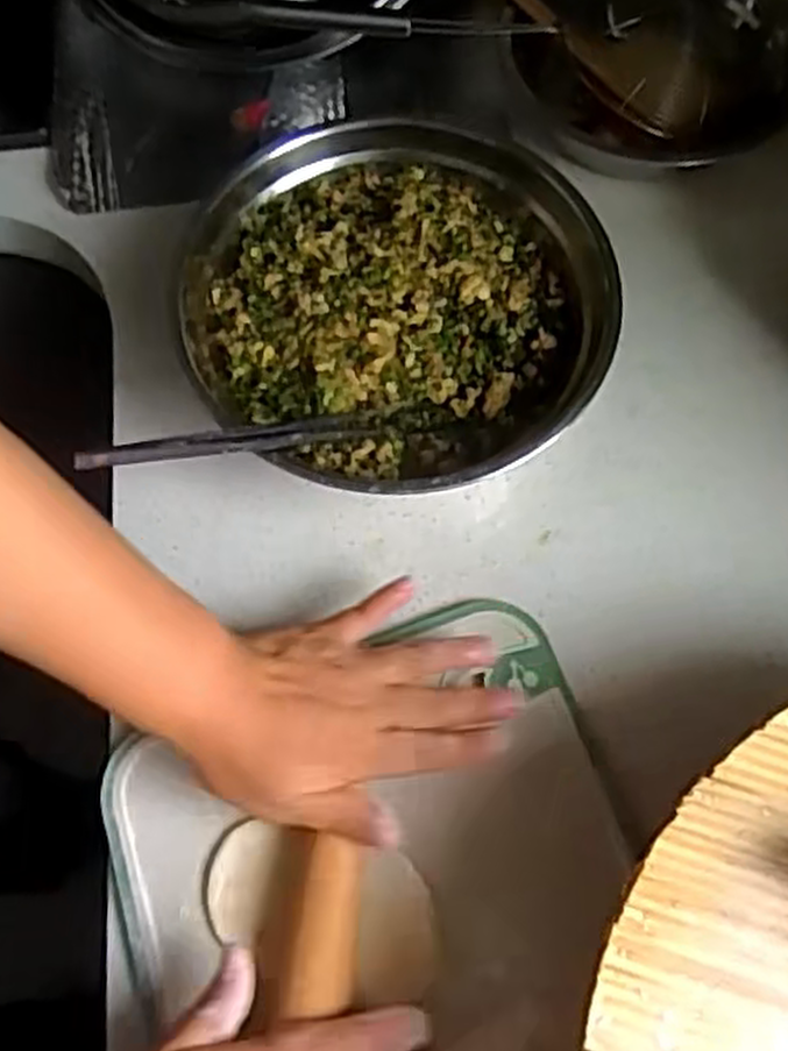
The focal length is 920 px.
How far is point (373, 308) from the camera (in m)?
0.54
